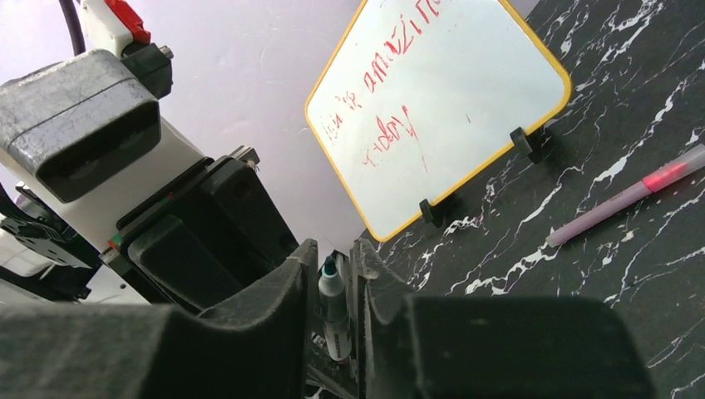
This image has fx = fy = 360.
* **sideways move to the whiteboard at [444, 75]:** Right: 11.8 centimetres.
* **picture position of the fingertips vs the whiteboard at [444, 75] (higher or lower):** Lower.
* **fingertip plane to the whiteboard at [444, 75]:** 30.0 centimetres.
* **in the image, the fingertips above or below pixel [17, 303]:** Above.
